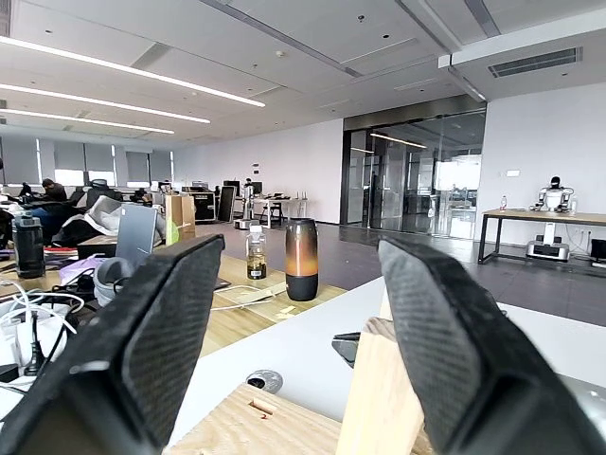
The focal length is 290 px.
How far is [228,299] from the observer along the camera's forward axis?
817mm

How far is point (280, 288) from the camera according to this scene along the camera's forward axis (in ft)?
2.950

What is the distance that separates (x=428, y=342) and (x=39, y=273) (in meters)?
1.268

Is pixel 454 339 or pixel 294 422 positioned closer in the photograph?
pixel 454 339

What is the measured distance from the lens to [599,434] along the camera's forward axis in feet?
0.136

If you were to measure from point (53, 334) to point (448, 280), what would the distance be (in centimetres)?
59.4

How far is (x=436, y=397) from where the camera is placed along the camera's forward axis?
0.064 m

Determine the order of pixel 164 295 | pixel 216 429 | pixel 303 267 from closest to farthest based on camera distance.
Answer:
pixel 164 295
pixel 216 429
pixel 303 267

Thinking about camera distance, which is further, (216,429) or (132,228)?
(132,228)

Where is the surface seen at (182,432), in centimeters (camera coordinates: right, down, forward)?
(-14.1, 23.2, 34.1)

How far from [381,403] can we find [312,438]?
157mm

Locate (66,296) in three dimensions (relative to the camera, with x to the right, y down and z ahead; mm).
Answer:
(-459, 116, 562)

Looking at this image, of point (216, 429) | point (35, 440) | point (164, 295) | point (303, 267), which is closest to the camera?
point (35, 440)

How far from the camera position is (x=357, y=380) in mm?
191

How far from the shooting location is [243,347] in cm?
55.2

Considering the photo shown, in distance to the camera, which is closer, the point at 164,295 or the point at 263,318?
the point at 164,295

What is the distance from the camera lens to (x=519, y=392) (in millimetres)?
47

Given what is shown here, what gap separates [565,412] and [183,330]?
0.075 metres

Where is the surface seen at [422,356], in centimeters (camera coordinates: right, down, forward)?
(2.9, 2.9, 7.0)

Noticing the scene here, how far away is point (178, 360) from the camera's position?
69 mm

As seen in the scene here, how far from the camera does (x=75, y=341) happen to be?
0.172 ft

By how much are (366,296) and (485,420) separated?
809mm

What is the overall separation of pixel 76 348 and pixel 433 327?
0.071 metres
